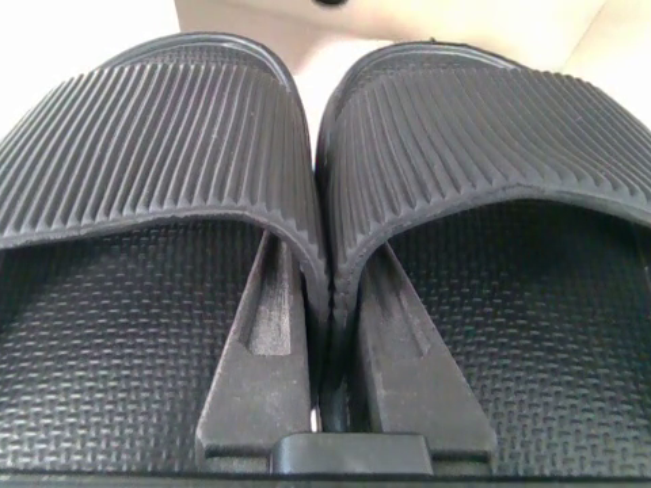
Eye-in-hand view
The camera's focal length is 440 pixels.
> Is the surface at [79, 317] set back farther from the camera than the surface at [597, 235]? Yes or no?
no
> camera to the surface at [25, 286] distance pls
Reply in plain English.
That's 111 mm.
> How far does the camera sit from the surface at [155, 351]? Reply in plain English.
That's 111 mm.
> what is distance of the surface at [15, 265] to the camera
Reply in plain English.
112 mm.
